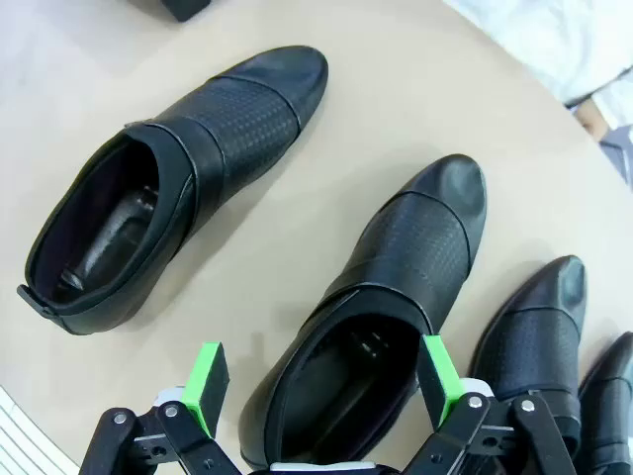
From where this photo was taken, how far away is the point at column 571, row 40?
I'd say 30.0cm.
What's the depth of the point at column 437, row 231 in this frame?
Somewhere near 22.9cm.
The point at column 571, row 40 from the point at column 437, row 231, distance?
Around 33.0cm, point to point.
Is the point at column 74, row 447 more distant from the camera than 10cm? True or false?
True
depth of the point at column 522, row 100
Roughly 32.7cm.
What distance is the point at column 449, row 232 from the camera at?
Its depth is about 23.8cm.
